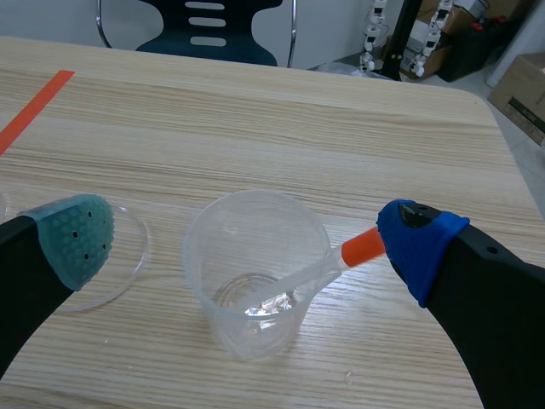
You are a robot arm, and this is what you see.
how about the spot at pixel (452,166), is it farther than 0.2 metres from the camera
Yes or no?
yes
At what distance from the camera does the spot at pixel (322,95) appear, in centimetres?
around 41.1 centimetres
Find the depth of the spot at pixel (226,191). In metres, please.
around 0.310 metres
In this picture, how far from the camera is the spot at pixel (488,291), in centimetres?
around 7.3 centimetres
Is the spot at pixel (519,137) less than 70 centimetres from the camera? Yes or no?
no
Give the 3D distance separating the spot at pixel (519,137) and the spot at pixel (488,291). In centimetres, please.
around 180.9 centimetres
